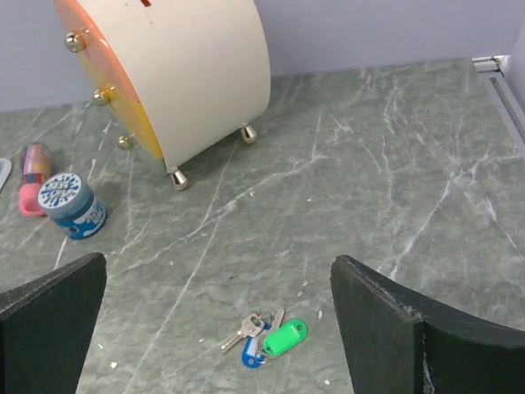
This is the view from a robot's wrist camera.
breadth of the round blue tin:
6.1 cm.
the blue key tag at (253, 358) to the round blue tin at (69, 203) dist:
28.8 cm.
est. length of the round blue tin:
9.2 cm.
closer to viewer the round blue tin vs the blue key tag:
The blue key tag.
